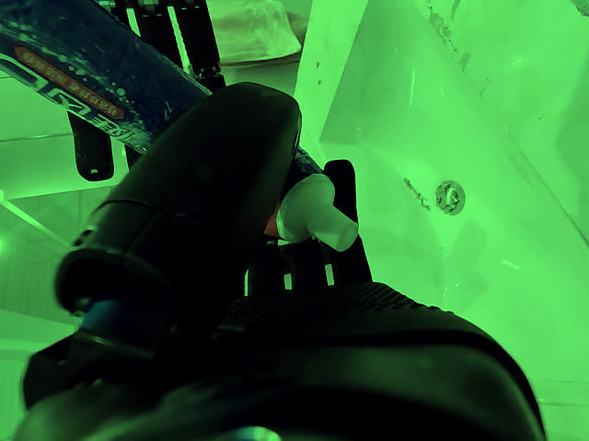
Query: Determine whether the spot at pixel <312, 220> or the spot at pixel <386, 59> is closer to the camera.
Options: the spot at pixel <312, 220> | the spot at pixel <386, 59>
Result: the spot at pixel <312, 220>
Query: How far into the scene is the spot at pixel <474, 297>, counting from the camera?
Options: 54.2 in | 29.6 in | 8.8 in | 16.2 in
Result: 16.2 in
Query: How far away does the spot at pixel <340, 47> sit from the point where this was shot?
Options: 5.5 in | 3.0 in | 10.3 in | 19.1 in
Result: 19.1 in
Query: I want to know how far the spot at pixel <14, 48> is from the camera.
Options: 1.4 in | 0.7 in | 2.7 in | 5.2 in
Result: 2.7 in
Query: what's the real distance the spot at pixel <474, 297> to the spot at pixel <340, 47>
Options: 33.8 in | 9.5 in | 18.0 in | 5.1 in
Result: 18.0 in
